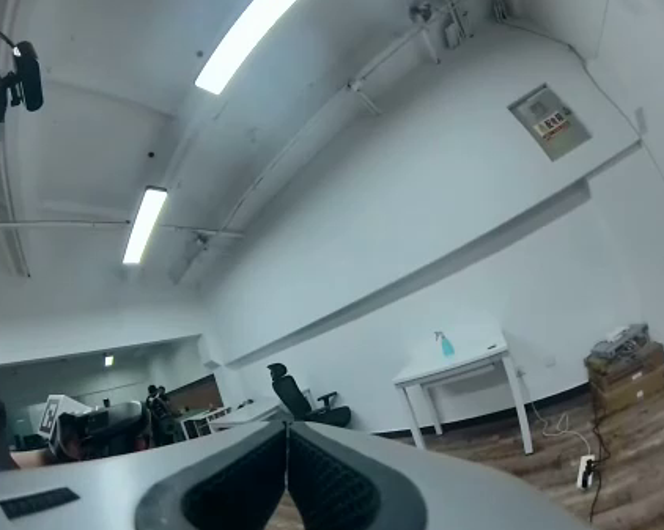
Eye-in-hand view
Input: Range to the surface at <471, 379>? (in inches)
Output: 68.6 in
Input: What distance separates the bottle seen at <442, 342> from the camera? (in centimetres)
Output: 167.7 cm
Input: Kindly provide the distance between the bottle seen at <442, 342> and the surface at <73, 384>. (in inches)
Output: 257.9 in
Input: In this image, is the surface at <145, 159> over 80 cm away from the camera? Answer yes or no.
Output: yes
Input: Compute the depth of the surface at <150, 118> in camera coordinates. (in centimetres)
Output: 159.3 cm
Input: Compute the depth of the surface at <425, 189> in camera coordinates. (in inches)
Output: 76.3 in
